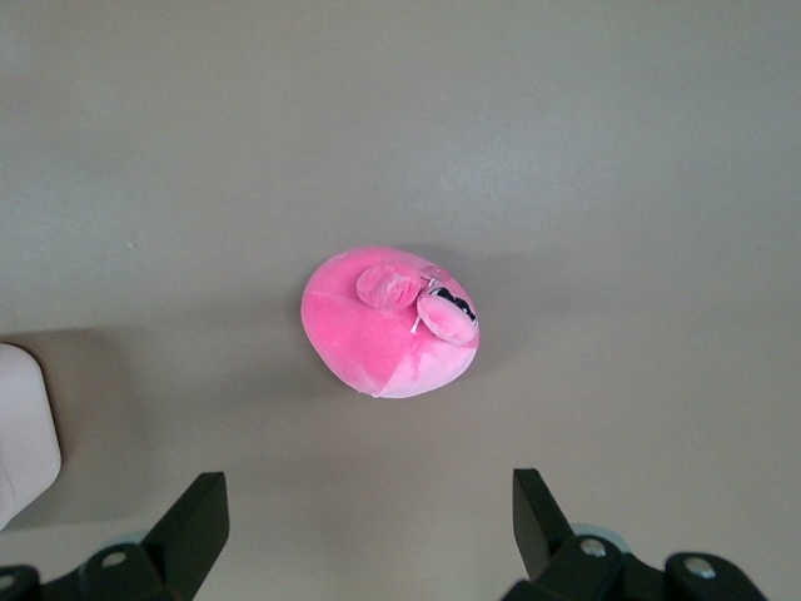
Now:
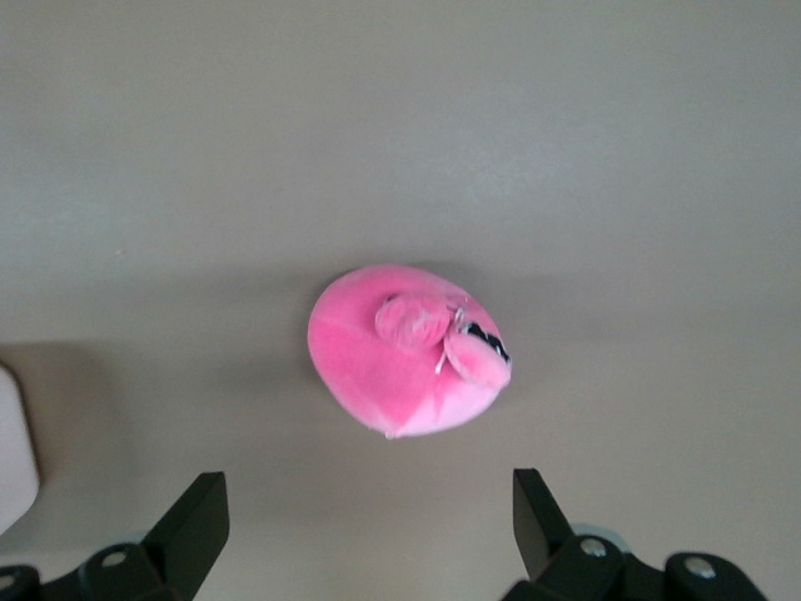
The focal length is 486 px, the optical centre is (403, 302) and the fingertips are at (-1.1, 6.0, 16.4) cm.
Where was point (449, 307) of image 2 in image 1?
[424, 277]
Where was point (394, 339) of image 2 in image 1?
[373, 301]
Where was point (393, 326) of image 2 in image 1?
[371, 288]
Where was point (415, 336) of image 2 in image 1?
[389, 295]
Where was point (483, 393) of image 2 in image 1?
[457, 354]
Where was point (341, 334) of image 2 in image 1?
[329, 304]
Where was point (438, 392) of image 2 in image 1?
[415, 350]
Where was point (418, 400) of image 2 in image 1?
[397, 358]
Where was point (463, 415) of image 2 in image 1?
[440, 374]
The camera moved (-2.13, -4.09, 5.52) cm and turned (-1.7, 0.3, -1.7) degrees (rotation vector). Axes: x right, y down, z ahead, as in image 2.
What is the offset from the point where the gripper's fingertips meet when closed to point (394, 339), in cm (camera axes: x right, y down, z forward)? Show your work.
Match in image 1: (373, 301)
Lens distortion: small
Corrected for the turn = (373, 301) rotated by (1.7, -0.3, 1.7) degrees = (371, 286)
Shift in y = 286 - 339 = -53 px
Pixels from centre = 286 - 302 = -16 px
Depth = (focal length * move down - pixels from centre * move ahead) / shift = (486 * (-4.09) - (-16) * 5.52) / (-53) = (-1987.74 - (-88.32)) / (-53) = -1899.42 / (-53) = 35.8 cm
Right of the camera = (x - centre x) * depth / focal length = (394 - 403) * 35.8 / 486 = -0.7 cm
Down from the camera = (y - centre y) * depth / focal length = (339 - 302) * 35.8 / 486 = 2.7 cm
Offset = (right, down, depth) - fingertips = (-0.7, 2.7, 35.8) - (-1.1, 6.0, 16.4) = (0.4, -3.3, 19.4) cm
Between the fingers? no
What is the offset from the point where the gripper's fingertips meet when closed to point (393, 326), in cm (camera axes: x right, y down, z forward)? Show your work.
Match in image 1: (371, 288)
Lens distortion: small
Corrected for the turn = (371, 288) rotated by (1.7, -0.3, 1.7) degrees = (369, 273)
Shift in y = 273 - 326 = -53 px
Pixels from centre = 273 - 302 = -29 px
Depth = (focal length * move down - pixels from centre * move ahead) / shift = (486 * (-4.09) - (-29) * 5.52) / (-53) = (-1987.74 - (-160.08)) / (-53) = -1827.66 / (-53) = 34.5 cm
Right of the camera = (x - centre x) * depth / focal length = (393 - 403) * 34.5 / 486 = -0.7 cm
Down from the camera = (y - centre y) * depth / focal length = (326 - 302) * 34.5 / 486 = 1.7 cm
Offset = (right, down, depth) - fingertips = (-0.7, 1.7, 34.5) - (-1.1, 6.0, 16.4) = (0.4, -4.3, 18.1) cm
Between the fingers? no
